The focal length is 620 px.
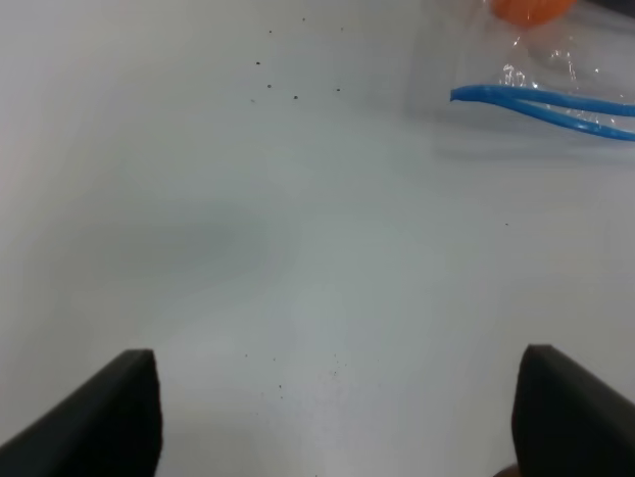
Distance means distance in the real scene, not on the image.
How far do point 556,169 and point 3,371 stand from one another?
0.378m

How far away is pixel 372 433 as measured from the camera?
0.331m

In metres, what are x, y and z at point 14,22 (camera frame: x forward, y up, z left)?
(0.497, 0.171, 0.240)

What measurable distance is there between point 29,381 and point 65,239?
0.092m

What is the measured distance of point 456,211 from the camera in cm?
41.9

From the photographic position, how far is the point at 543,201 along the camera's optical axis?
0.424 m

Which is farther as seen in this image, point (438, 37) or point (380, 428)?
point (438, 37)

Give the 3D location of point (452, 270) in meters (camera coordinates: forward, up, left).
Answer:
(0.392, -0.020, -0.086)

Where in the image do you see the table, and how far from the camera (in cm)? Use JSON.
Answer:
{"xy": [286, 89], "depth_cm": 46.8}

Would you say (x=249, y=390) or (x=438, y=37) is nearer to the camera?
(x=249, y=390)

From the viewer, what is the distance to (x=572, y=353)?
0.357 m

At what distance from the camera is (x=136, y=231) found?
0.402 metres

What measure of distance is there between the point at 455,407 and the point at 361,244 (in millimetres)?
118

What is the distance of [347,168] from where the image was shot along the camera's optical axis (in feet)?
1.431

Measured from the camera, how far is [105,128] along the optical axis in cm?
44.2

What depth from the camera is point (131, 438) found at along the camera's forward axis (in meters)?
0.108

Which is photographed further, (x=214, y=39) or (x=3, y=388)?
(x=214, y=39)

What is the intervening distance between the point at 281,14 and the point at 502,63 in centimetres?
18.2
